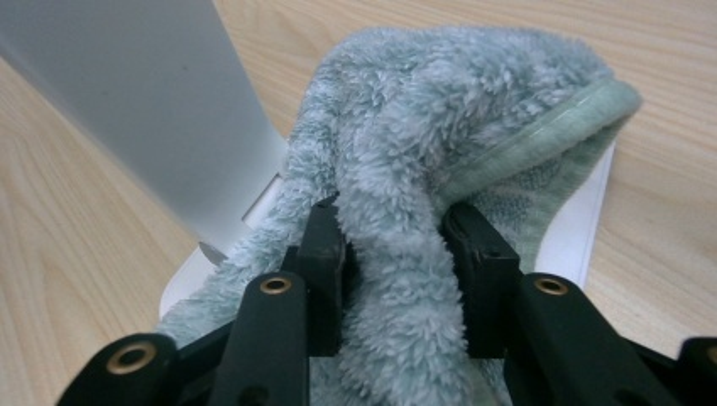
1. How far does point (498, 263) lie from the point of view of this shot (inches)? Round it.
about 3 in
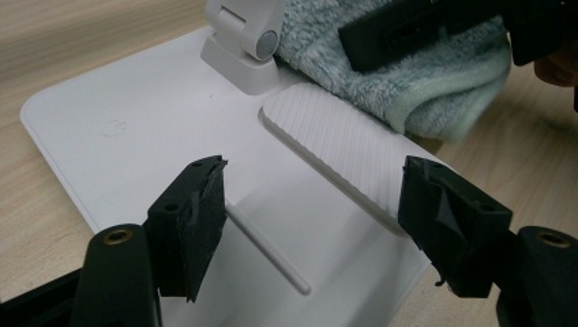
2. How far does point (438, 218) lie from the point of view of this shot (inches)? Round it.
about 3 in
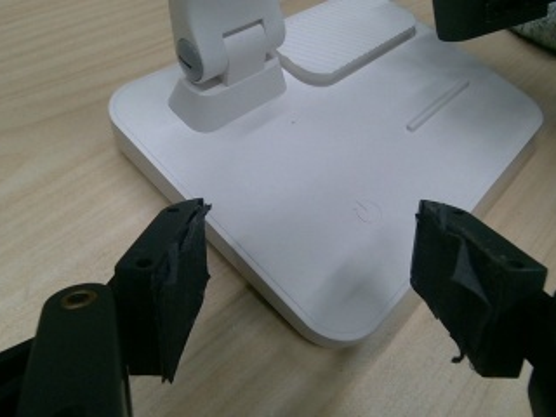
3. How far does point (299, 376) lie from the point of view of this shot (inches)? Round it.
about 4 in
